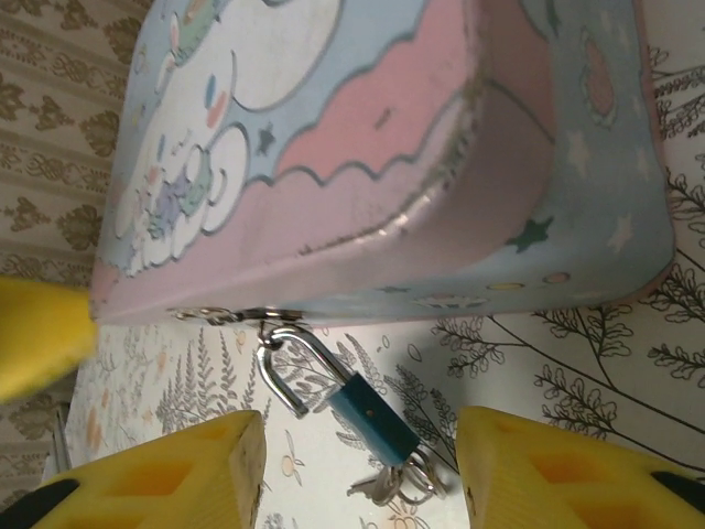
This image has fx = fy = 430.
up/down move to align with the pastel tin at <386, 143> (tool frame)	6 cm up.
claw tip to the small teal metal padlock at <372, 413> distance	2 cm.
